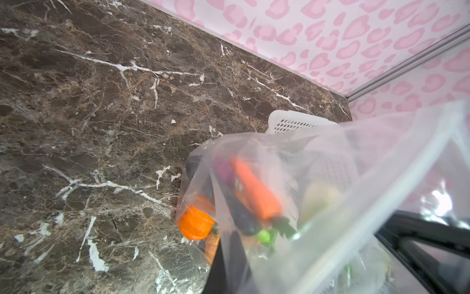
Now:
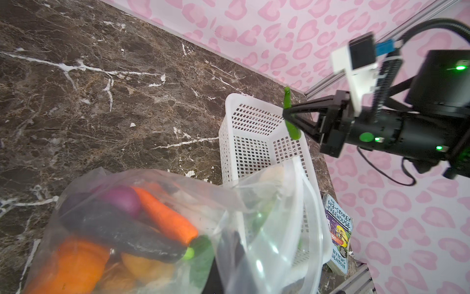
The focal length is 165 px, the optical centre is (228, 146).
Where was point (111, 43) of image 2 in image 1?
[159, 45]
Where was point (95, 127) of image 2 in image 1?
[142, 122]
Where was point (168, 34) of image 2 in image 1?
[209, 36]
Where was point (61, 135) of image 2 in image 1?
[115, 127]
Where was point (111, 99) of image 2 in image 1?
[156, 96]
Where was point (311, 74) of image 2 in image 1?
[356, 75]
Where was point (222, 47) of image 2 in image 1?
[259, 46]
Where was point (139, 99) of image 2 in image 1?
[180, 97]
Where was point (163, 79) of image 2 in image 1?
[202, 78]
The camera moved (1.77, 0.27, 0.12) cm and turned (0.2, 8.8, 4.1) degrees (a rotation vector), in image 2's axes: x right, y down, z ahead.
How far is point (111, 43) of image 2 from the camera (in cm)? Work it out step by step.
Match in image 1: (159, 45)
Lens distortion: small, but non-square pixels can throw off triangulation
Estimated depth ≈ 36.4 cm
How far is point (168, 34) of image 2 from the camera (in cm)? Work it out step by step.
Match in image 1: (209, 36)
Lens distortion: small, but non-square pixels can throw off triangulation
Estimated depth ≈ 46.3 cm
